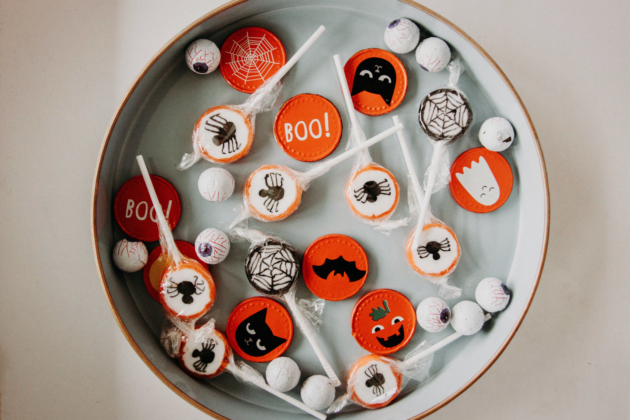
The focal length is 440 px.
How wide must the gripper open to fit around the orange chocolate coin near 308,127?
Around 38 millimetres across.
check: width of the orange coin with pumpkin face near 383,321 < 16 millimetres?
no
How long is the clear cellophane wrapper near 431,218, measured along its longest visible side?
Approximately 72 millimetres.
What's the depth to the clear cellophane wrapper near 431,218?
Depth: 251 millimetres.
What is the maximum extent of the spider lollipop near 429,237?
Around 107 millimetres long.
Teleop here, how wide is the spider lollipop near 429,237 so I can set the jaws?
I'd say 27 millimetres.
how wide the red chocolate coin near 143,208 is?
37 millimetres wide.
